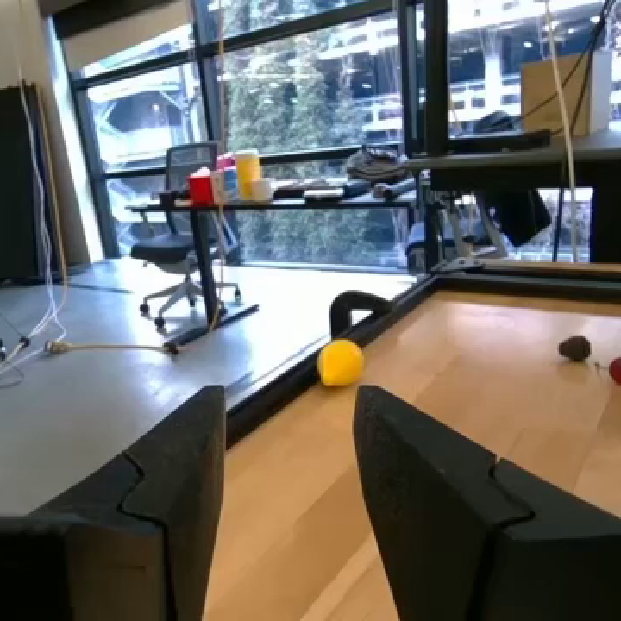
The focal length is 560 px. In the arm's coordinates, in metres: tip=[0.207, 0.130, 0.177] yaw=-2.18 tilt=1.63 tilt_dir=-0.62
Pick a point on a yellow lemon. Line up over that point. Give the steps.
Yellow lemon: at (338, 356)
Where the gripper would land: below the picture
Error right in the picture ≈ 0.064 m
Error up in the picture ≈ 0.393 m
Picture right, in the arm's axes = (cos(yaw), sin(yaw)) = (cos(-2.18), sin(-2.18)) = (-0.572, -0.820)
Picture up, in the arm's axes = (-sin(yaw), cos(yaw)) = (0.820, -0.572)
Move = error right × picture right + error up × picture up = 0.064 × (-0.572, -0.820) + 0.393 × (0.820, -0.572) = (0.286, -0.277) m
Target = tip + move = (0.207, 0.130) + (0.286, -0.277) = (0.493, -0.147) m
Length of the move = √(0.286² + (-0.277)²) = 0.398 m
Lined up already (within 0.02 m)? 0.398 ≥ 0.02, so no
